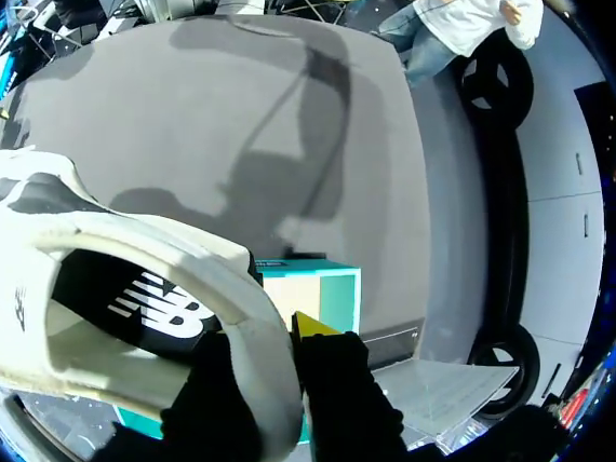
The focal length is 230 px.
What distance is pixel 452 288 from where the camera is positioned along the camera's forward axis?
1553mm

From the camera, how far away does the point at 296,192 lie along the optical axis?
40.1 centimetres

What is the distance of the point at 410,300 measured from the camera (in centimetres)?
46.7

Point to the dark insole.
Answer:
(137, 307)

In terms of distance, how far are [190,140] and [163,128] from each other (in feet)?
0.220

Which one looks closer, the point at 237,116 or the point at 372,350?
the point at 237,116

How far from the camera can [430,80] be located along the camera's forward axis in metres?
1.612

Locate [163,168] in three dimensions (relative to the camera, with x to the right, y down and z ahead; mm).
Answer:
(-255, -112, 338)

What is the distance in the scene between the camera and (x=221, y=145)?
367 millimetres

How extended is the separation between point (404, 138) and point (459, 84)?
8.060ft

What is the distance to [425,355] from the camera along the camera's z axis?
1.480 m

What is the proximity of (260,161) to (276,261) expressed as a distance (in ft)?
0.582

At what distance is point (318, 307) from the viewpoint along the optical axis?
40.2 centimetres

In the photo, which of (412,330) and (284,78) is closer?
(284,78)

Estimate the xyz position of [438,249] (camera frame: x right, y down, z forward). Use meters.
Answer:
(0.975, 0.141, 1.508)

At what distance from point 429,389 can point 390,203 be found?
0.365m

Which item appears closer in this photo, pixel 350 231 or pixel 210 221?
pixel 210 221

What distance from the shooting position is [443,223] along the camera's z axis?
5.015ft
